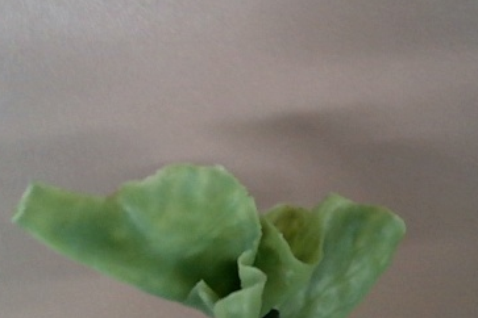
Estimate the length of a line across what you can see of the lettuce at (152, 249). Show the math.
Real span ≈ 10.3 cm
Endpoints: (15, 216), (361, 299)
Apparent span = √((361 - 15)² + (299 - 216)²) = 356 px
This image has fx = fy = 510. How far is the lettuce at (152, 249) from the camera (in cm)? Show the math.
Depth = focal length · real span / apparent span = 510 · 10.3 / 356 = 14.8 cm
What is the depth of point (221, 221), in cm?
14.7
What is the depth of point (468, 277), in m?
0.27
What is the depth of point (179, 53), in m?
0.23
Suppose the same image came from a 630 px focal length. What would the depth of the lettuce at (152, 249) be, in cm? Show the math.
Depth = focal length · real span / apparent span = 630 · 10.3 / 356 = 18.2 cm
